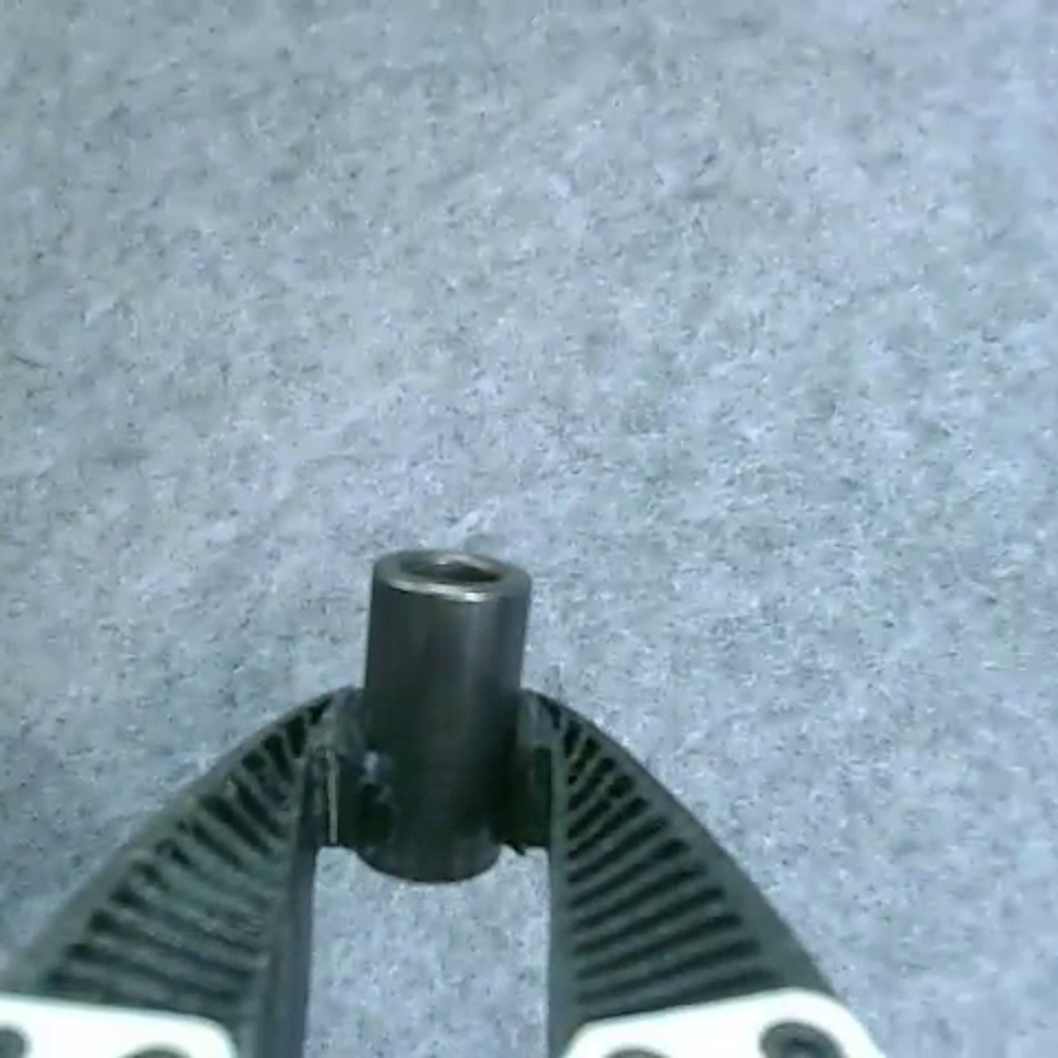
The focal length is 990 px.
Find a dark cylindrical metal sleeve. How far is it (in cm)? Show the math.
Location: (441, 704)
Edge pixels: (362, 709), (516, 724)
Apparent span = √((516 − 362)² + (724 − 709)²) = 155 px
Actual span ≈ 1.9 cm
Distance = focal length × actual span / apparent span = 990 × 1.9 / 155 = 12.1 cm
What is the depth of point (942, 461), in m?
0.199
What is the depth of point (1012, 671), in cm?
18.6
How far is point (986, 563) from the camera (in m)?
0.192
